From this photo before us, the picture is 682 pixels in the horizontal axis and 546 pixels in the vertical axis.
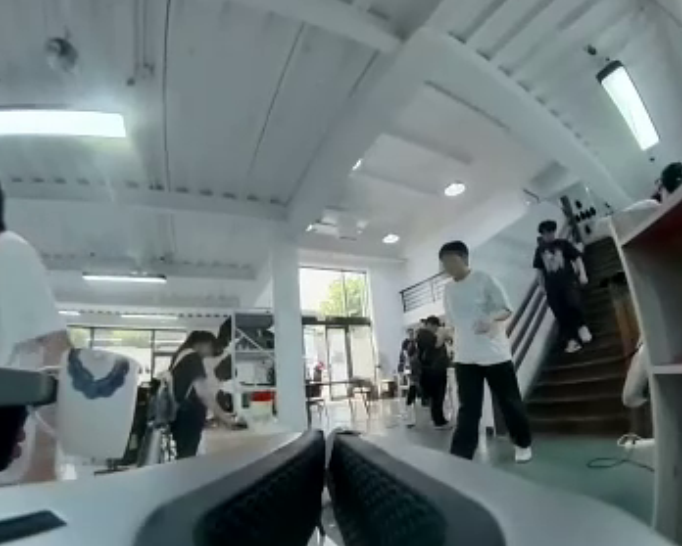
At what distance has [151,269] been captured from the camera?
3.806m

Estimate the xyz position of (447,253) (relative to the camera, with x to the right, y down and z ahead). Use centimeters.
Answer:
(75.9, -14.1, 204.6)

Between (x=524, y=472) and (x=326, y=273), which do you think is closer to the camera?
(x=524, y=472)

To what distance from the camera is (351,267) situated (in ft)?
18.180

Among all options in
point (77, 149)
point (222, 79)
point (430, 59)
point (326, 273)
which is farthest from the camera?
point (326, 273)

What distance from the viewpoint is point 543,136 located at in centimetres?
200.1

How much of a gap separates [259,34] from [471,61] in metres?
1.215

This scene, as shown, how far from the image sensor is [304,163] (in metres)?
2.508

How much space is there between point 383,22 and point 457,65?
0.482 meters

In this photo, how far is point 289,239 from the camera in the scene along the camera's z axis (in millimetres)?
3326

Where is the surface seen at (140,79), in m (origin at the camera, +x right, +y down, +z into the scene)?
(-1.254, -1.238, 1.468)

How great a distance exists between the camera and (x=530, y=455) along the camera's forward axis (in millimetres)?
1890

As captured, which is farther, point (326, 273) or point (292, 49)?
point (326, 273)

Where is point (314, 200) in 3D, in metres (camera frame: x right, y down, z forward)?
(-0.238, -0.659, 2.645)

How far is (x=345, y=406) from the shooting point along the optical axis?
5.146 meters

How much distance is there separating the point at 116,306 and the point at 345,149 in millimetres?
4500

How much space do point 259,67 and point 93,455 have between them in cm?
202.1

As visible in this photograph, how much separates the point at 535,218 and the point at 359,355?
404.8 centimetres

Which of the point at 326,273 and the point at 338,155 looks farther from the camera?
the point at 326,273

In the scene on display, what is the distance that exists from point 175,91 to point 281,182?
1.258 meters

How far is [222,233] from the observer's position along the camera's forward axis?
3.428 metres

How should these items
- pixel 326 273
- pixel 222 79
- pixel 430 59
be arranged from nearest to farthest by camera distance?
1. pixel 430 59
2. pixel 222 79
3. pixel 326 273

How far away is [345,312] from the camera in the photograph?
541.2 cm
